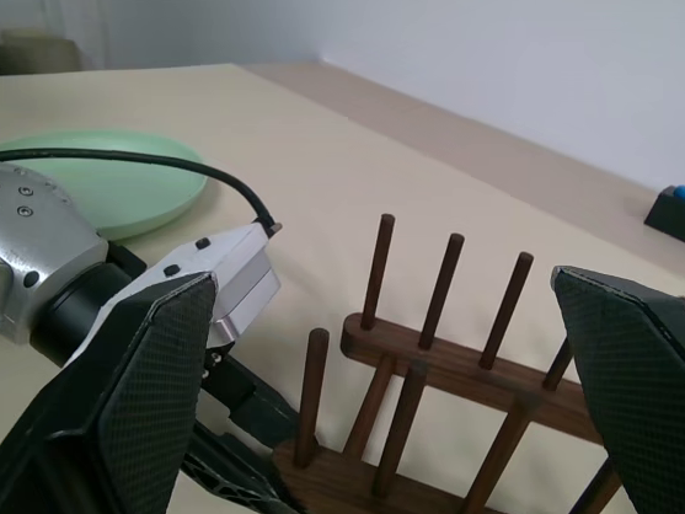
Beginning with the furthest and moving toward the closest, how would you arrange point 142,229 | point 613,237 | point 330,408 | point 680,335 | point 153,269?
1. point 613,237
2. point 142,229
3. point 330,408
4. point 153,269
5. point 680,335

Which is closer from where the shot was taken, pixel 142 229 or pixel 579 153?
pixel 142 229

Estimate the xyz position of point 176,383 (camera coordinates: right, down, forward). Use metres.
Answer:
(-0.027, 0.021, 0.079)

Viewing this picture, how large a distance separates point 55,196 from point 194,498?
0.466 feet

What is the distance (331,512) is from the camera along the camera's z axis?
0.203 metres

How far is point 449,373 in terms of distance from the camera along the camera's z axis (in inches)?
10.75

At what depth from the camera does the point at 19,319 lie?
0.608 ft

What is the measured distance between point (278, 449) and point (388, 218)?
0.124 metres

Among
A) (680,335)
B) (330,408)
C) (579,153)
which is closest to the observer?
(680,335)

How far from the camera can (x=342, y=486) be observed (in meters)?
0.208

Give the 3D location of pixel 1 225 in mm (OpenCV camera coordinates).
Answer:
(-131, -12, 184)

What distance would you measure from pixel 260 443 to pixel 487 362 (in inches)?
5.20

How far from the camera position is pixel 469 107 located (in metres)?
0.766

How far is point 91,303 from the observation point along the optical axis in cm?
19.4

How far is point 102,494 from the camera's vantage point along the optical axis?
0.060m

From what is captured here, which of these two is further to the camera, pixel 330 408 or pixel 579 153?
pixel 579 153

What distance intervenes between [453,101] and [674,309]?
762 millimetres

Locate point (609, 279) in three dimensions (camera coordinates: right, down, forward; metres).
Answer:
(0.049, 0.004, 0.089)

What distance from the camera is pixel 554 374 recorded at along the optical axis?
26.7 centimetres

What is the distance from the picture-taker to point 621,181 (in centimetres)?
62.3

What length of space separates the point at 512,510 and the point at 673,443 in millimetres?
173

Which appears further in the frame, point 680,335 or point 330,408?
point 330,408

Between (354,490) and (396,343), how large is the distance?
0.094 meters
